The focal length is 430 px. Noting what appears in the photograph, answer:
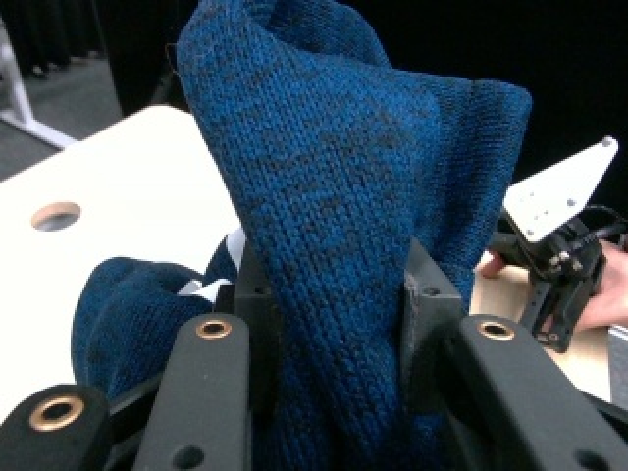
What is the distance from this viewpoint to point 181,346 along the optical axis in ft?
0.217

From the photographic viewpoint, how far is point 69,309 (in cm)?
33.7

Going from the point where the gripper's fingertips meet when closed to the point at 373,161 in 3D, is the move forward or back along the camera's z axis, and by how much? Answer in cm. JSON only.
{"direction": "back", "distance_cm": 3.1}

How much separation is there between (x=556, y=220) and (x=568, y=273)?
0.046 metres

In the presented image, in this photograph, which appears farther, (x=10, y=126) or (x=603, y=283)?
(x=10, y=126)

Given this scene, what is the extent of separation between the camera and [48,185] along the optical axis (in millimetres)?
441

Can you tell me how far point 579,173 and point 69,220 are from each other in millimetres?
452

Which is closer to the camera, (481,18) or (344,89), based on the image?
(344,89)

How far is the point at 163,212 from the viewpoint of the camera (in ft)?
1.437

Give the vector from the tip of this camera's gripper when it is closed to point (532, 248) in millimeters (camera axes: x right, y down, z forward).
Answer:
(167, 2, 227)

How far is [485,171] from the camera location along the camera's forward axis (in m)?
0.107

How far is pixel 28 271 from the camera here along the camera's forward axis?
35.7 cm

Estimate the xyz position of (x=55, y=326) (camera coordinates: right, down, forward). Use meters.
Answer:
(-0.203, 0.072, 0.323)

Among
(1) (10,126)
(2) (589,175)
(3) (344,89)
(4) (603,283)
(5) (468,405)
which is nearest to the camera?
(5) (468,405)

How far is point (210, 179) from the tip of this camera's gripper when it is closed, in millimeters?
403

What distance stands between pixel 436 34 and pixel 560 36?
0.578 feet

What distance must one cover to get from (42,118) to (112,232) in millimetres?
1706

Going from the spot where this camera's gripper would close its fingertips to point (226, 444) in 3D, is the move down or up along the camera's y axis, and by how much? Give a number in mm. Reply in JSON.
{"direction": "down", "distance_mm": 17}

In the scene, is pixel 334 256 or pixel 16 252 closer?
pixel 334 256

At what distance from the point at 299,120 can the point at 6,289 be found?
368 millimetres

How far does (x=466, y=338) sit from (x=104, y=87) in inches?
90.90

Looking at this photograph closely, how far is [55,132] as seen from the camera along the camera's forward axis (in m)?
1.602

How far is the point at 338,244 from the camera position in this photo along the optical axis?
0.256ft

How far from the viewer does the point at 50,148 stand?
157.7 cm

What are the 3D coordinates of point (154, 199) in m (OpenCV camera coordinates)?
(-0.173, -0.039, 0.451)

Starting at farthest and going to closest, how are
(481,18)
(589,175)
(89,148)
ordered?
(481,18), (89,148), (589,175)

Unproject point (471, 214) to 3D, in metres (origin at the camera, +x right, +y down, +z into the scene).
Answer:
(0.040, -0.005, 0.111)
